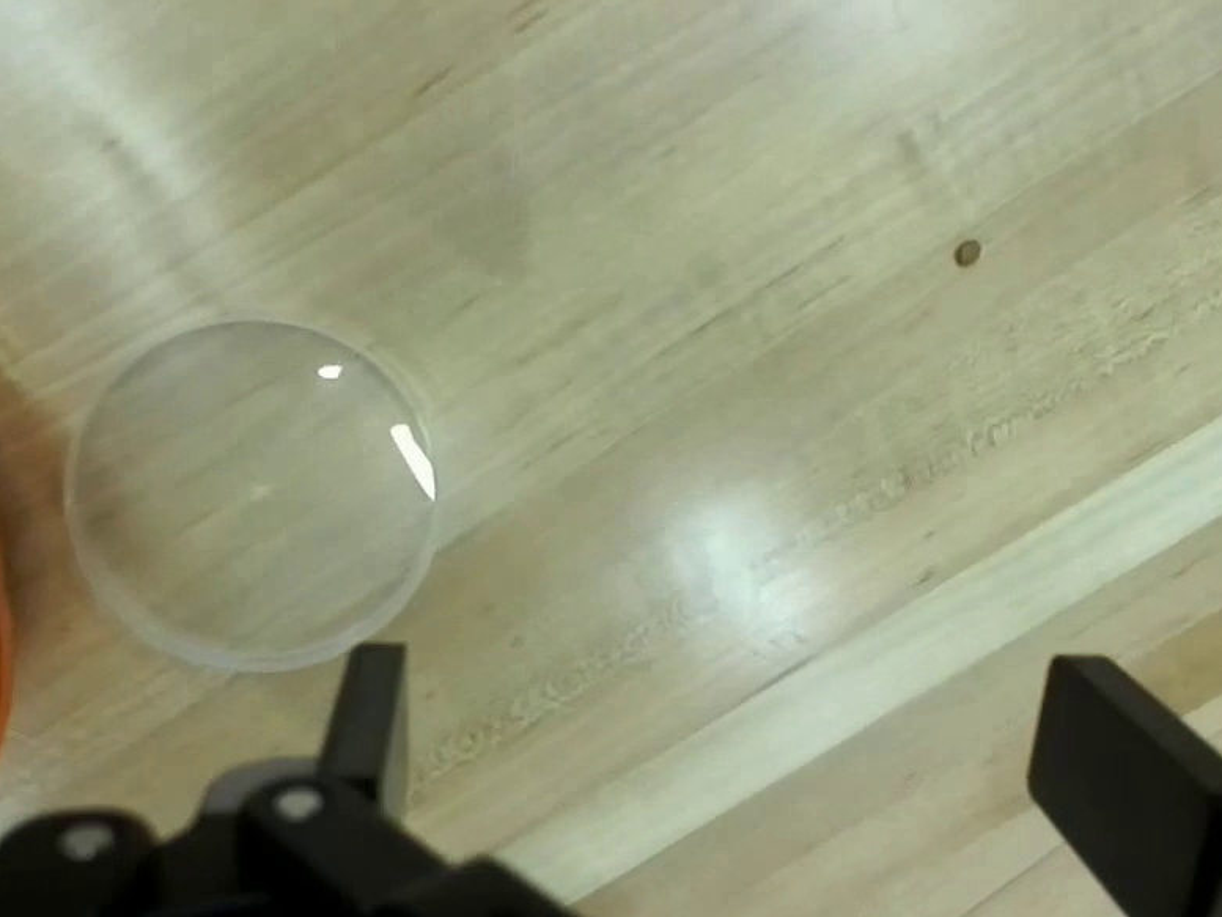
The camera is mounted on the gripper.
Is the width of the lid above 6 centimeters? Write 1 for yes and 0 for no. 1
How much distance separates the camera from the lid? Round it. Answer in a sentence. The camera's distance to the lid comes out to 25 centimeters.
